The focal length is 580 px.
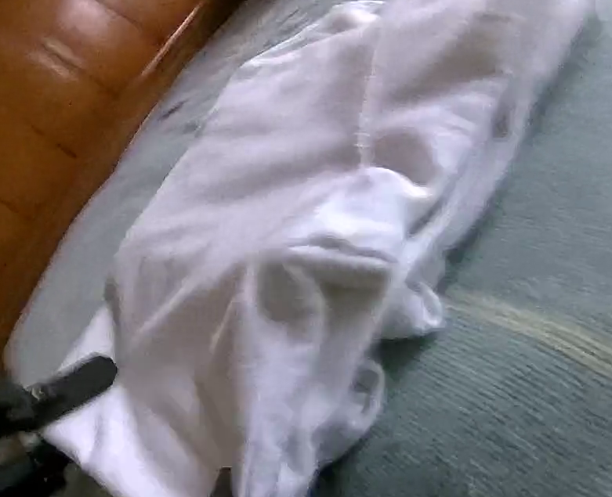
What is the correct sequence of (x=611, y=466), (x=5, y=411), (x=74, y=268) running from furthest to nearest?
1. (x=74, y=268)
2. (x=5, y=411)
3. (x=611, y=466)

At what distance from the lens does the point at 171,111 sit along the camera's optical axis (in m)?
0.803

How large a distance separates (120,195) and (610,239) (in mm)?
658

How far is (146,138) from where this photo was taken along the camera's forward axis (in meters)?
0.838

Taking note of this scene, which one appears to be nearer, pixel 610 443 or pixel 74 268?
pixel 610 443

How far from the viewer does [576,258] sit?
148 millimetres

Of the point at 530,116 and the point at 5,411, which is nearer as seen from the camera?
the point at 530,116

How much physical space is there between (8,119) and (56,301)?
385mm

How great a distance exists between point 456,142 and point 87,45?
883 mm

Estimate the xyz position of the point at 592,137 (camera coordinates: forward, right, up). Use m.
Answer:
(0.171, 0.092, 0.039)

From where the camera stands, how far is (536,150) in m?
0.188

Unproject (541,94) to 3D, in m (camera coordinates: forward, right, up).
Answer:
(0.182, 0.079, 0.054)

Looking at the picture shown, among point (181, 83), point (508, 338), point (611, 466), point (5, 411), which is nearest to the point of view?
point (611, 466)

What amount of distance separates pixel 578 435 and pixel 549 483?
13 millimetres

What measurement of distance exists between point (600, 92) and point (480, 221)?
69 millimetres

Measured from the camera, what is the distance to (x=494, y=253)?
17.3 centimetres

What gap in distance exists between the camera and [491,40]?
183 millimetres

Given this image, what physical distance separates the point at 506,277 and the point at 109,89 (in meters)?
0.877

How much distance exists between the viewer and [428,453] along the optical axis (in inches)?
5.64

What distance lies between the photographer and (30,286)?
839 millimetres

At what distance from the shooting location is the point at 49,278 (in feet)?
2.564

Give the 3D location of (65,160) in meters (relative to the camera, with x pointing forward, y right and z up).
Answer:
(0.873, -0.379, 0.152)

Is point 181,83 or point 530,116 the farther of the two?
point 181,83
